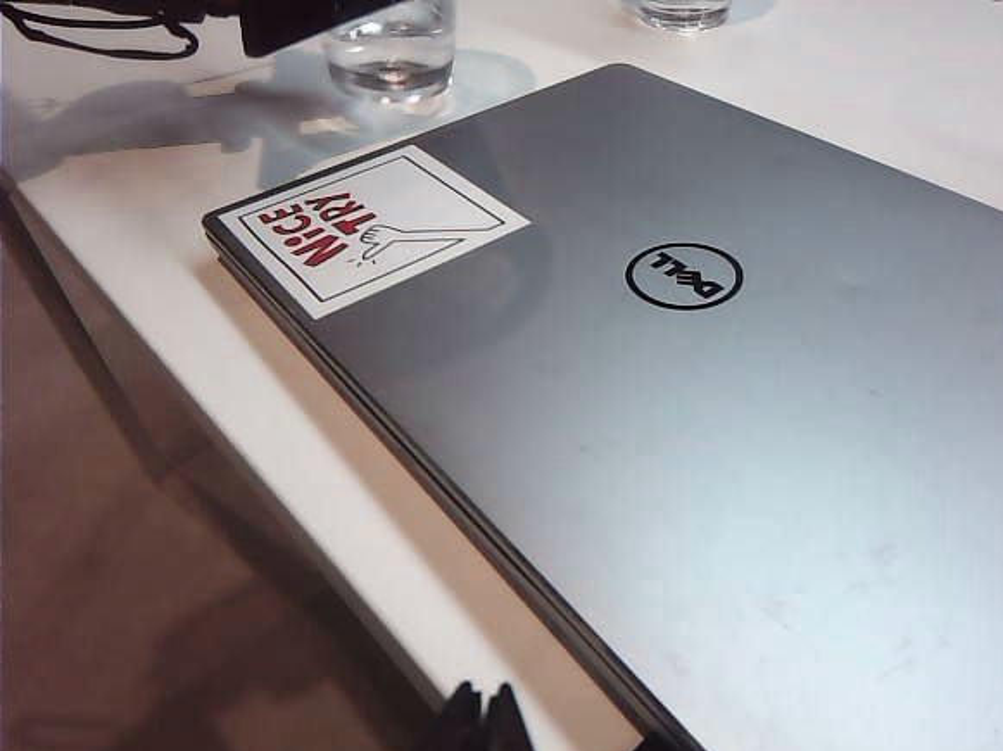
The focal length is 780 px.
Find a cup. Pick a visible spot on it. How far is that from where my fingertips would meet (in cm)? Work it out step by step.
Where the fingertips would meet: pixel (488, 717), depth ~ 9.6 cm
Cup: pixel (389, 56), depth ~ 37.4 cm
Ahead = object depth - fingertip depth = 37.4 - 9.6 = 27.8 cm
Right of the fingertips ~ -7.3 cm
Down from the fingertips ~ -20.6 cm
Straight-line distance = sqrt(ahead**2 + right**2 + down**2) = sqrt(27.8**2 + (-7.3)**2 + (-20.6)**2) = 35.4 cm
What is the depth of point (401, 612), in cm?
20.3
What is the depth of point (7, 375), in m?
1.370
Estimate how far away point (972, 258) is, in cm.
26.6
